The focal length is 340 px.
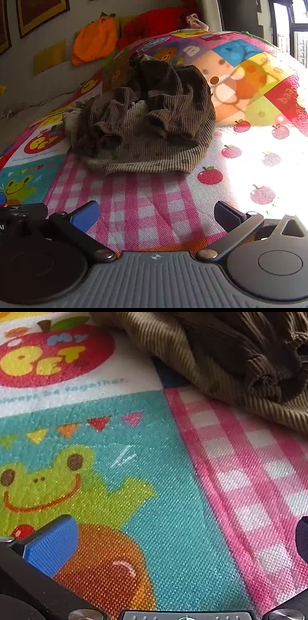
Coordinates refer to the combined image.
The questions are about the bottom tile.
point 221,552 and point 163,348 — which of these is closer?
point 221,552

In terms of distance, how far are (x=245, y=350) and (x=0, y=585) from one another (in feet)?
0.686

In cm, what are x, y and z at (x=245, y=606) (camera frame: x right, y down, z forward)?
(4.0, 6.5, 14.2)

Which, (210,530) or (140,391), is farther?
(140,391)

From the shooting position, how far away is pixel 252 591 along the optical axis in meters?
0.147

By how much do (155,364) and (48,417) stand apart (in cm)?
10.2

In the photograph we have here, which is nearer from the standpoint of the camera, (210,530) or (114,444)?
(210,530)

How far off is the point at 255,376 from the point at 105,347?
155 millimetres

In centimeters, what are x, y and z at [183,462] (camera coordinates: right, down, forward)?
(1.7, -0.2, 20.5)

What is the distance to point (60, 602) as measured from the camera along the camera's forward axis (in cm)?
7.1

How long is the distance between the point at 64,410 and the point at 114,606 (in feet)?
0.490

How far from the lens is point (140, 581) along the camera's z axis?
0.155 meters

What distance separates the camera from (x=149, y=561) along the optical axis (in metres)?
0.162

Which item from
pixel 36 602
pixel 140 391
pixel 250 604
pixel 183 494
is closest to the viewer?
pixel 36 602

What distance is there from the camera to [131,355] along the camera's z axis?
0.292 meters

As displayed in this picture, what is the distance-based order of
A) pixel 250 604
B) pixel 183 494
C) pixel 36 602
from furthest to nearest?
pixel 183 494, pixel 250 604, pixel 36 602

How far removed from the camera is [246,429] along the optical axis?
0.223 meters

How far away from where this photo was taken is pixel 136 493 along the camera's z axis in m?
0.191

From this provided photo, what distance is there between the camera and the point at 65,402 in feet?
0.818

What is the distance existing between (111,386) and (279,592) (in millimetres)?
192

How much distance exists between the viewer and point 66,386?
264mm

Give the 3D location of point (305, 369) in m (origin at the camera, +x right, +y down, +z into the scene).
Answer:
(0.101, -0.064, 0.206)

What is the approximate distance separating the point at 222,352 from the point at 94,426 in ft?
0.350
